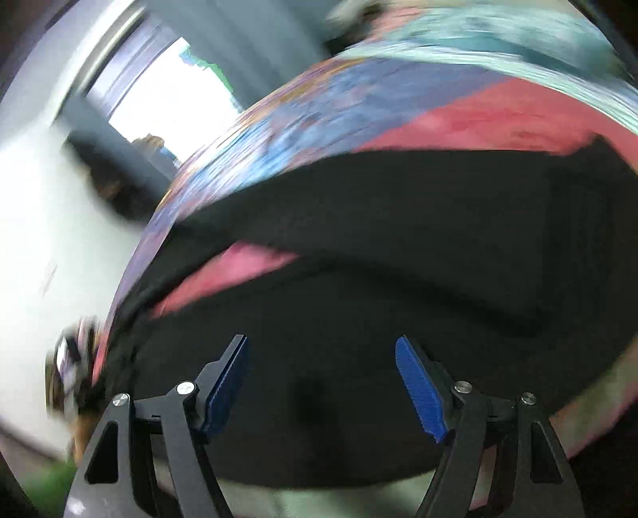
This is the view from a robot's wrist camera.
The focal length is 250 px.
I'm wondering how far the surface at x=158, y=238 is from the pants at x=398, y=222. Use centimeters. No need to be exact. 63
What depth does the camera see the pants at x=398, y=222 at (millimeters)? 170
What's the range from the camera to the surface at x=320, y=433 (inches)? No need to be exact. 5
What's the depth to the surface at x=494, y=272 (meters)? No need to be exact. 0.12
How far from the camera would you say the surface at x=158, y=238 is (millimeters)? 555
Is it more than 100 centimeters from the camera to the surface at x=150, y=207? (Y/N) Y
